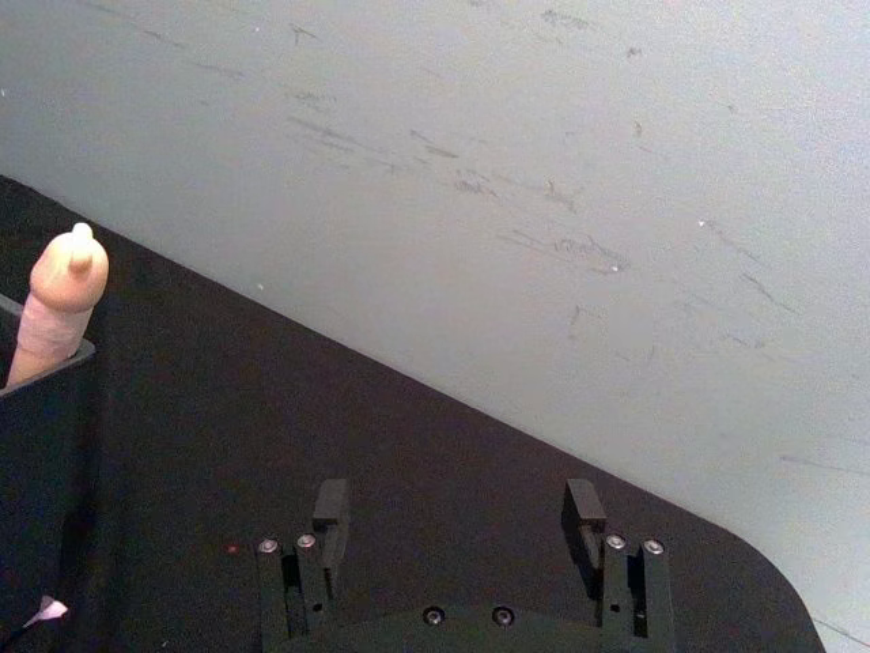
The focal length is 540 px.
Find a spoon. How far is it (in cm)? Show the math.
Location: (63, 308)
Endpoints: (45, 371), (82, 223)
Span in pixels = sqrt((82 - 45)**2 + (371 - 223)**2) = 153 px
True span ~ 4.4 cm
Depth = focal length * true span / span in pixels = 540 * 4.4 / 153 = 15.5 cm
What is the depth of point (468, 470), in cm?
37.5
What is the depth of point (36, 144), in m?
0.48
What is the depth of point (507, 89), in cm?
36.1
